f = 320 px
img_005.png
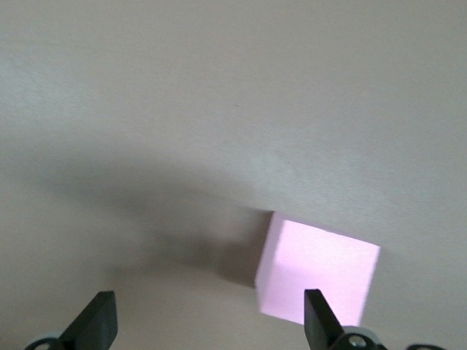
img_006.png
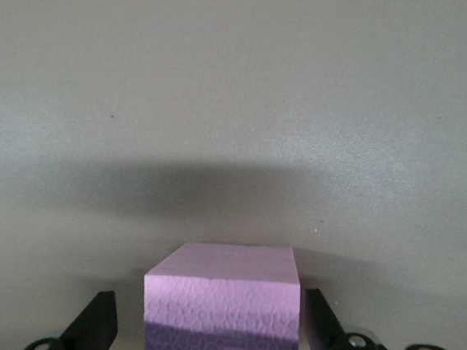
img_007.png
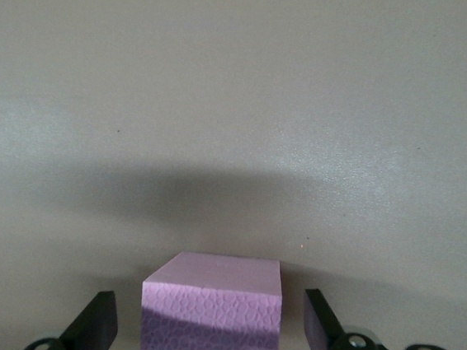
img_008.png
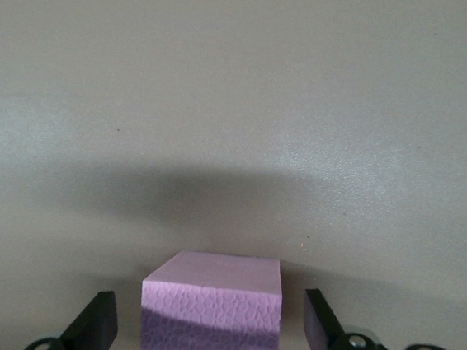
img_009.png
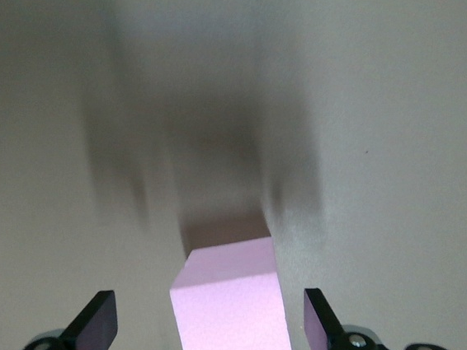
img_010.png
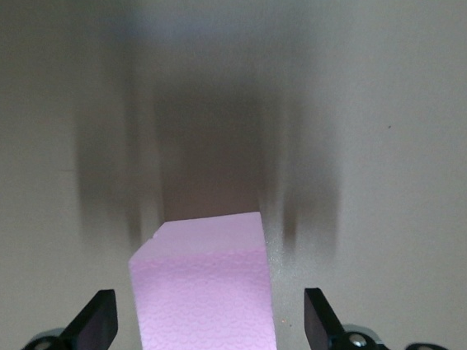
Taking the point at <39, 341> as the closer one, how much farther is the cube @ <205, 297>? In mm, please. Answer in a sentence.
Along the optical axis, the cube @ <205, 297> is offset behind the point at <39, 341> by 33 mm.
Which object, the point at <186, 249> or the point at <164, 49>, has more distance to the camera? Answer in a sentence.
Of the point at <186, 249> and the point at <164, 49>, the one farther from the camera is the point at <164, 49>.
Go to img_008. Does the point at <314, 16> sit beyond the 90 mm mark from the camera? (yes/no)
Yes.
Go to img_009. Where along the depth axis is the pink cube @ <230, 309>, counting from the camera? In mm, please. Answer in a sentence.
Seen from the camera, the pink cube @ <230, 309> lies at a depth of 171 mm.
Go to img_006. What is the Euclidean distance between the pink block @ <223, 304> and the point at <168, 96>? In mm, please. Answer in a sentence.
The point at <168, 96> lies at a distance from the pink block @ <223, 304> of about 119 mm.
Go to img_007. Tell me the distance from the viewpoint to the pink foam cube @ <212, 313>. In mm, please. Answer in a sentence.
In camera coordinates, the pink foam cube @ <212, 313> has a depth of 135 mm.
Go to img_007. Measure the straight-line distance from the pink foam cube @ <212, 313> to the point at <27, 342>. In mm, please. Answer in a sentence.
In the real scene, the pink foam cube @ <212, 313> and the point at <27, 342> are separated by 154 mm, point to point.
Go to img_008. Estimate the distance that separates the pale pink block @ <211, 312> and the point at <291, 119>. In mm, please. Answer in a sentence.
A string stretched from the pale pink block @ <211, 312> to the point at <291, 119> would measure 116 mm.
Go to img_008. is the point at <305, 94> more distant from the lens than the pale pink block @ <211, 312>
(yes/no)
Yes.
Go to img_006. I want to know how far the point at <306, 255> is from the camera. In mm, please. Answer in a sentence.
The point at <306, 255> sits 175 mm from the camera.
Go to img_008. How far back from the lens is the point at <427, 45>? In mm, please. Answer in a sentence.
The point at <427, 45> has a depth from the camera of 184 mm.
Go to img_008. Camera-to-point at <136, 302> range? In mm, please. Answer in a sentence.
The point at <136, 302> is at a depth of 199 mm.
